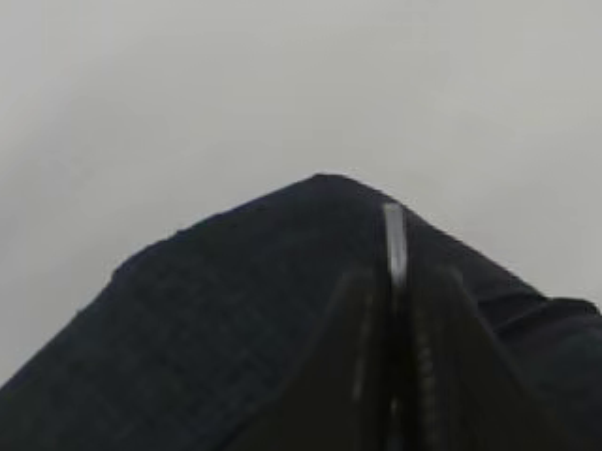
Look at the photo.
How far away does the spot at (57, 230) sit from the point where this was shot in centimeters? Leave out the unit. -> 51.3
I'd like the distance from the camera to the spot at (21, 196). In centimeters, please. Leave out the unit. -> 54.4
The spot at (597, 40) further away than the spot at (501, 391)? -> yes
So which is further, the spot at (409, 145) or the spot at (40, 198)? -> spot at (40, 198)
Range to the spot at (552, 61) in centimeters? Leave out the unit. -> 44.1
